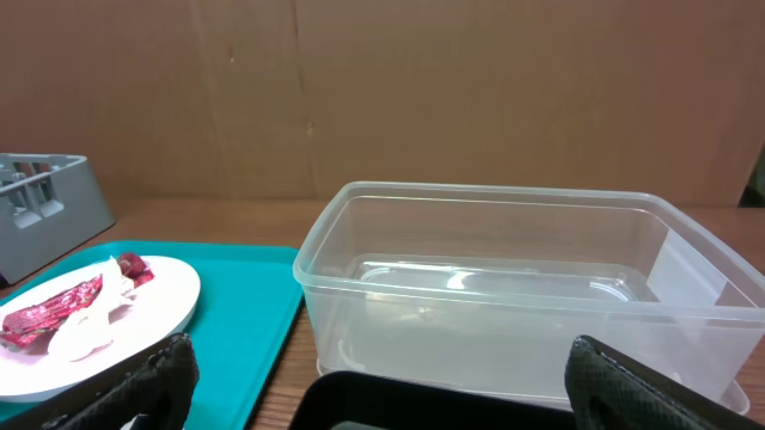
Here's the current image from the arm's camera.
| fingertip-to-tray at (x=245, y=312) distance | 0.328 meters |
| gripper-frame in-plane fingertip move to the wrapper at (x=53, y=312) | 0.302 meters left; 0.158 meters down |
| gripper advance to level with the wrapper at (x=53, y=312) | 0.210 meters |
